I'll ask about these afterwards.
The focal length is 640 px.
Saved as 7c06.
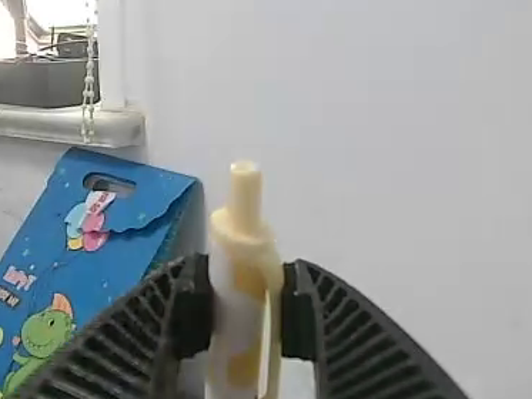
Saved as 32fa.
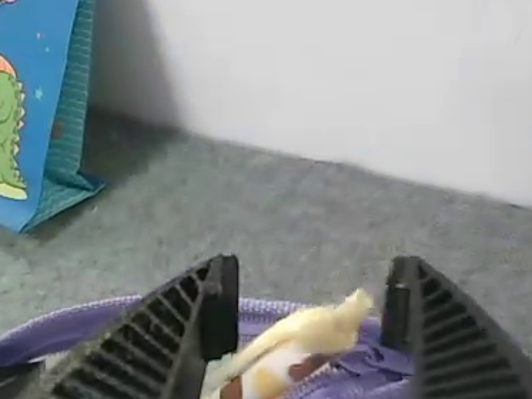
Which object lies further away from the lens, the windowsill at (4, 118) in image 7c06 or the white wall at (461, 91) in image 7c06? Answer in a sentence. Depth comparison of the windowsill at (4, 118) in image 7c06 and the white wall at (461, 91) in image 7c06: the farther is the windowsill.
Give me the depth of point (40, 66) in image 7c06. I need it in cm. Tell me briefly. Point (40, 66) in image 7c06 sits 68.9 cm from the camera.
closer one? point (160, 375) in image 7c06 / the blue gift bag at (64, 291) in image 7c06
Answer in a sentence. Comparing how far point (160, 375) in image 7c06 and the blue gift bag at (64, 291) in image 7c06 are from the camera, the nearer is point (160, 375) in image 7c06.
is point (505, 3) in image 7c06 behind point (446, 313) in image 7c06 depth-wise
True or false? false
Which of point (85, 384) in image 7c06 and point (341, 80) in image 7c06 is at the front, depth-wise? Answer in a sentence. Comparing how far point (85, 384) in image 7c06 and point (341, 80) in image 7c06 are from the camera, the nearer is point (85, 384) in image 7c06.
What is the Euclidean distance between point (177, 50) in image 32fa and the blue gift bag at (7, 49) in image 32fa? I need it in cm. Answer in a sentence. Going straight from point (177, 50) in image 32fa to the blue gift bag at (7, 49) in image 32fa covers 13.4 cm.
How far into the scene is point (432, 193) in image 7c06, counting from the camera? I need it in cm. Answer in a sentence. Point (432, 193) in image 7c06 appears at a camera distance of 44.9 cm.
